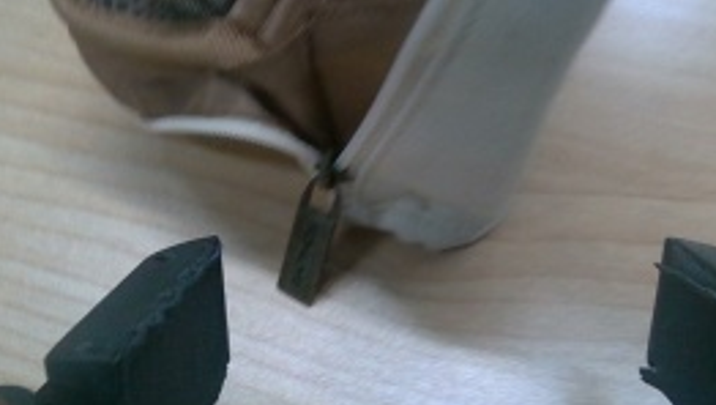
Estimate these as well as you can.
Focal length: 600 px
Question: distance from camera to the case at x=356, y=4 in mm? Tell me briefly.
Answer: Roughly 100 mm from the viewpoint.

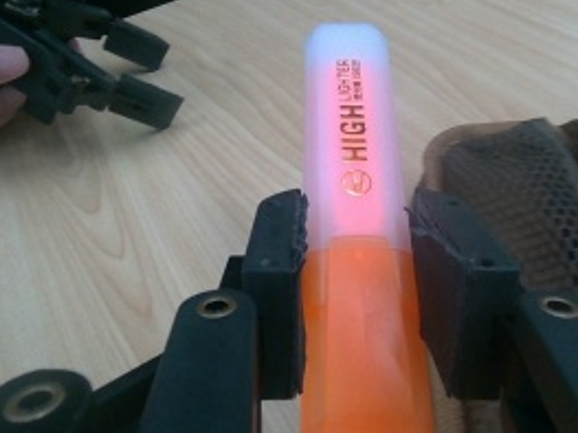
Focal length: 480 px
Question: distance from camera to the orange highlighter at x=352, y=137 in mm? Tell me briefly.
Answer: Roughly 105 mm from the viewpoint.

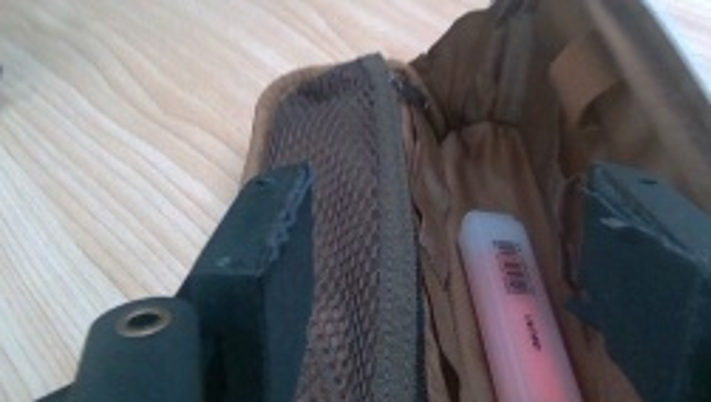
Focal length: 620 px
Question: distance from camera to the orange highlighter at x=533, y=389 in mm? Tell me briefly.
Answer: Roughly 180 mm from the viewpoint.

